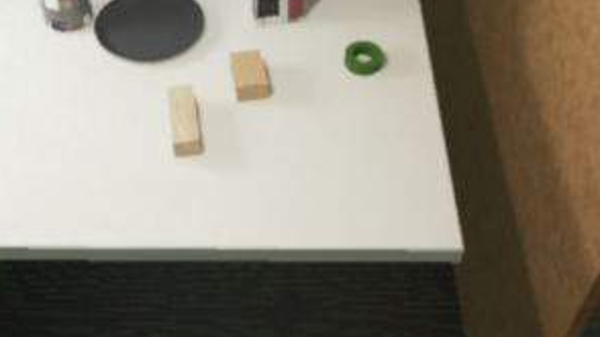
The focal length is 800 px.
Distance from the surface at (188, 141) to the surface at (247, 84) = 12 cm
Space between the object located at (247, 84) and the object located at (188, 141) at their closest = 6 cm
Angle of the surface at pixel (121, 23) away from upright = 89°
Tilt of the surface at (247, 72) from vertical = 90°
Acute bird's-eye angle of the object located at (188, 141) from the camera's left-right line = 79°
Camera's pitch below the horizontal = 51°
